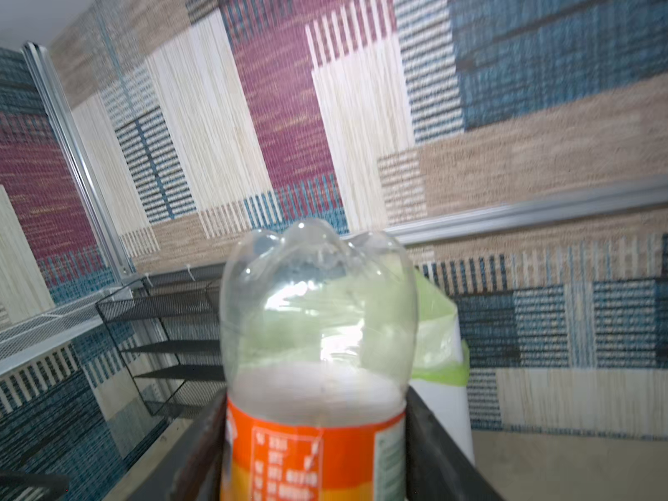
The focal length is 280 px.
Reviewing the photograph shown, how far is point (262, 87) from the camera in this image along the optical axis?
1.611 feet

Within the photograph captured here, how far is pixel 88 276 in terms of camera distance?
66.4cm

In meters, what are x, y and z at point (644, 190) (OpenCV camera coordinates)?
(0.390, -0.072, 0.384)

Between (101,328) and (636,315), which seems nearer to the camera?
(636,315)

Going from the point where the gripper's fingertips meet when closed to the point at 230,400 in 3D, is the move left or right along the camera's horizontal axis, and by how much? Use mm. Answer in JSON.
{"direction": "left", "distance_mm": 21}

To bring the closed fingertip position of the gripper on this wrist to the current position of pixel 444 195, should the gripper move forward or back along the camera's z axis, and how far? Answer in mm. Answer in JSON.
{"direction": "forward", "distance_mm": 382}

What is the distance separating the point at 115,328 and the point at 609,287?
1.02m

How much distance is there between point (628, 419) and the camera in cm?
49.3

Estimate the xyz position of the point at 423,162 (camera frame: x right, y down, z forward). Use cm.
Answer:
(14.3, -13.4, 46.8)

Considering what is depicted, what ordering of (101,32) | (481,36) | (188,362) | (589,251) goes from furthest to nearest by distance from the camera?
(188,362) → (101,32) → (589,251) → (481,36)

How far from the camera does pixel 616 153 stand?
403mm

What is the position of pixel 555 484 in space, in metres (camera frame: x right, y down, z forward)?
(0.327, 0.325, 0.446)

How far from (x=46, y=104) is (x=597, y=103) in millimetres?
1056

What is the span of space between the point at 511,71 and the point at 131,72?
0.69 metres

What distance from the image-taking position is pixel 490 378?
545mm

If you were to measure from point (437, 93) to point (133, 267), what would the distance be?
31.51 inches

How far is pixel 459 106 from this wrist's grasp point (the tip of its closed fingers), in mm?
460

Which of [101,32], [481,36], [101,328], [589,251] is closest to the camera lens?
[481,36]

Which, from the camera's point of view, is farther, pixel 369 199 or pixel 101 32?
pixel 101 32

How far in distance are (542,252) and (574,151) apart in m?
0.14

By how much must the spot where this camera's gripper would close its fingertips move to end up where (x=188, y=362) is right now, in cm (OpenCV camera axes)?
(-40.4, 24.5, 67.8)

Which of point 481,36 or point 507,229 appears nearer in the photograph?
point 481,36

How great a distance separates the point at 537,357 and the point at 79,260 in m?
0.99

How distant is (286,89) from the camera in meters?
0.48

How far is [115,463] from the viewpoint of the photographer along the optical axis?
0.67 m

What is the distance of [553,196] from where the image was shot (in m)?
0.43

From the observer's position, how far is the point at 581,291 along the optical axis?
1.537 feet
